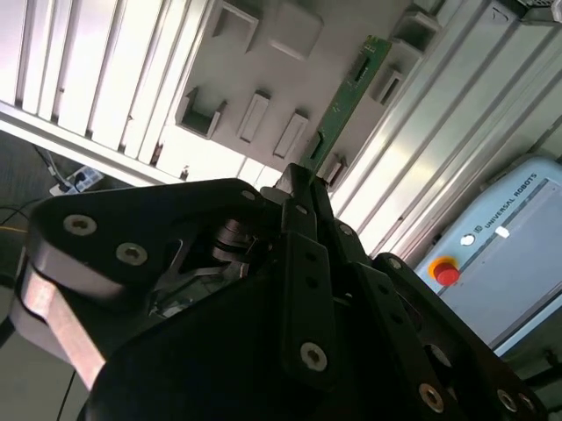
The camera is separated from the spot at x=176, y=217 by nine centimetres.
Looking at the spot at x=203, y=353 and the spot at x=392, y=50, the camera sits closer to the spot at x=203, y=353.
Between the spot at x=18, y=142 and the spot at x=34, y=92, the one closer to the camera is the spot at x=34, y=92.
The spot at x=18, y=17 lies at roughly thirty-five centimetres from the camera.
From the lens, the spot at x=399, y=331 is about eight centimetres away.
Measured point to point, the spot at x=176, y=217 and the spot at x=399, y=331 are six centimetres apart.
